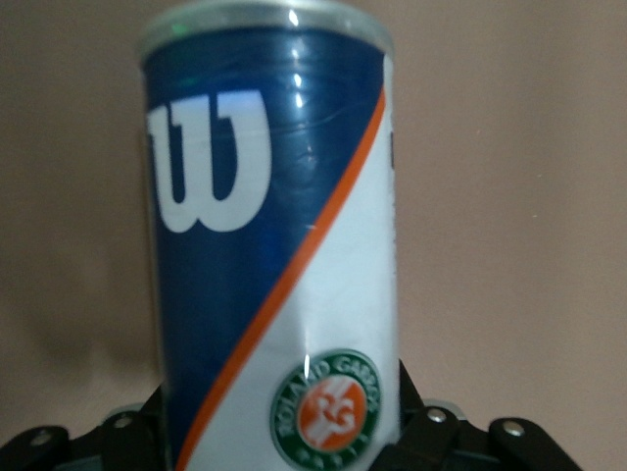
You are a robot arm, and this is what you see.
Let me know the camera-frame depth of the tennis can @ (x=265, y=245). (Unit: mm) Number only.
88
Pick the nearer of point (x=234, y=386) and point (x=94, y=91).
point (x=234, y=386)
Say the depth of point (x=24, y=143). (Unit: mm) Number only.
147
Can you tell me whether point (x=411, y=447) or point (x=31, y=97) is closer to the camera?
point (x=411, y=447)
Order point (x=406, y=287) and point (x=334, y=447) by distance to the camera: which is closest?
point (x=334, y=447)
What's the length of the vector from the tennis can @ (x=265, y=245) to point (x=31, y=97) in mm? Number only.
128
